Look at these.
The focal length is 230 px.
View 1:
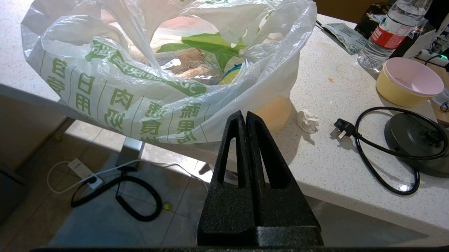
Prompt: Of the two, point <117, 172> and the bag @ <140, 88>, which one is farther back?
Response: point <117, 172>

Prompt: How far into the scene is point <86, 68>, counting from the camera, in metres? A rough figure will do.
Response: 0.29

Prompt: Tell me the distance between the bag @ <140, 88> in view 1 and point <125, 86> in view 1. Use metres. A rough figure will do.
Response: 0.02

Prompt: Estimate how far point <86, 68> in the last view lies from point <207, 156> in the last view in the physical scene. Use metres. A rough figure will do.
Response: 0.21

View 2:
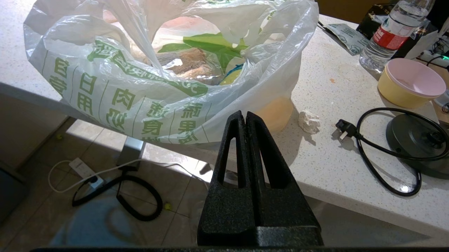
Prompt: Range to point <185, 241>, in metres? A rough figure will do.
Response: 1.00

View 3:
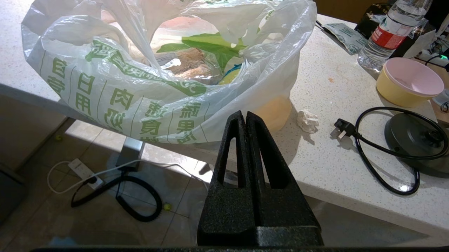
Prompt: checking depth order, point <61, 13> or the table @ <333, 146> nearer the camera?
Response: point <61, 13>

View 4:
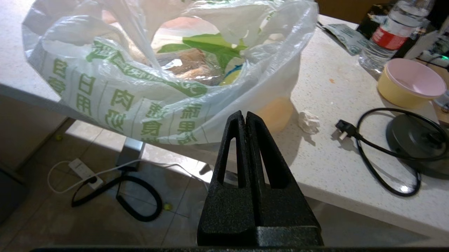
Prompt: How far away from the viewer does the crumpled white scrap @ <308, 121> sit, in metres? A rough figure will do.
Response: 0.42

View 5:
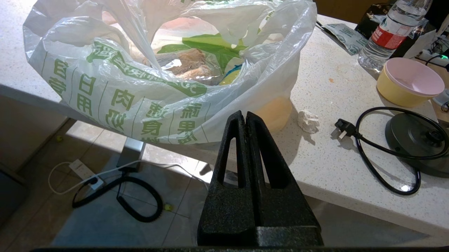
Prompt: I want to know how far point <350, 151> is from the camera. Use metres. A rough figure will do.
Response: 0.40

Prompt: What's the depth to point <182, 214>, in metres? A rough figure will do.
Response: 1.09

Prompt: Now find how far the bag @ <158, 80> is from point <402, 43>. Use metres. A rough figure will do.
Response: 0.62

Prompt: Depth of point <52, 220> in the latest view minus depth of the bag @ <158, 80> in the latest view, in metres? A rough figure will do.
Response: 0.71

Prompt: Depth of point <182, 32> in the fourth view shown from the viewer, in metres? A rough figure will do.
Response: 0.52

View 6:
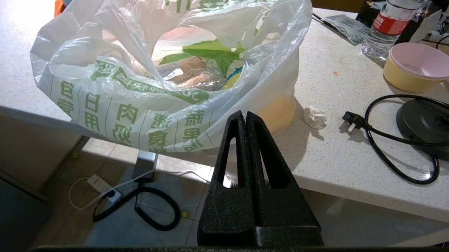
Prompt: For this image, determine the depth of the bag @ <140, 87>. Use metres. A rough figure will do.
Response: 0.33

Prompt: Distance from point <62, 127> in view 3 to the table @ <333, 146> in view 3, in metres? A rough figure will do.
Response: 1.52

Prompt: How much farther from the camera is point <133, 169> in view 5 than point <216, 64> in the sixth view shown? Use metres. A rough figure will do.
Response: 0.77

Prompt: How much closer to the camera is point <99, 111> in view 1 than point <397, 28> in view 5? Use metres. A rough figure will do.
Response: 0.20

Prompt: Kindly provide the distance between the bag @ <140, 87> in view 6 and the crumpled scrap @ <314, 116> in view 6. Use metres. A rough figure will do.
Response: 0.30

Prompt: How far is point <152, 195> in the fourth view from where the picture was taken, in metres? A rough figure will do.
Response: 1.15

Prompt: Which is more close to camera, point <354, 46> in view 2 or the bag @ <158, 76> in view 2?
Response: bag @ <158, 76> in view 2

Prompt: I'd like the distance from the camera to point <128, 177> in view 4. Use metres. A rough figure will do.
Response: 1.19

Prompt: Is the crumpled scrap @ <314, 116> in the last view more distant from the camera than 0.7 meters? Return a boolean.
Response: false

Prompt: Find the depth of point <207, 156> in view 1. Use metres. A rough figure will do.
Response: 0.37

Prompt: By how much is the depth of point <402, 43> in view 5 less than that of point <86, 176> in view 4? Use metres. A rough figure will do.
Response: 0.59

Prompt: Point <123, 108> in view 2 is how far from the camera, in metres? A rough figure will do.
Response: 0.30

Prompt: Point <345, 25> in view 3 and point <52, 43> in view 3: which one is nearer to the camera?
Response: point <52, 43> in view 3

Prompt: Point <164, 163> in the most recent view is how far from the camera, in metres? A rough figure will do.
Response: 1.32

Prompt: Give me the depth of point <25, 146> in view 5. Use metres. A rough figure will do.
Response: 1.06

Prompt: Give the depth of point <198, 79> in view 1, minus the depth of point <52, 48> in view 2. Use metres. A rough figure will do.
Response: 0.14

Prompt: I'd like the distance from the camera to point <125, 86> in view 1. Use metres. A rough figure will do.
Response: 0.30

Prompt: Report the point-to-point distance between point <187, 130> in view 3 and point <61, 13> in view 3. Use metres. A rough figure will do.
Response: 0.26

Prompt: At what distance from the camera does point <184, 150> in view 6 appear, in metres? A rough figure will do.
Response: 0.31

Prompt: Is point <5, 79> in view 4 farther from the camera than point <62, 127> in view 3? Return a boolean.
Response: false

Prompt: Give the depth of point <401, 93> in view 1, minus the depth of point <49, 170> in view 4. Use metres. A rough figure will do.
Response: -0.71

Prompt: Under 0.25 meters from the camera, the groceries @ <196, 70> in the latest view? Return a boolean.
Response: false

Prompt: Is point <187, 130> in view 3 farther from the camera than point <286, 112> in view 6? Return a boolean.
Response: false

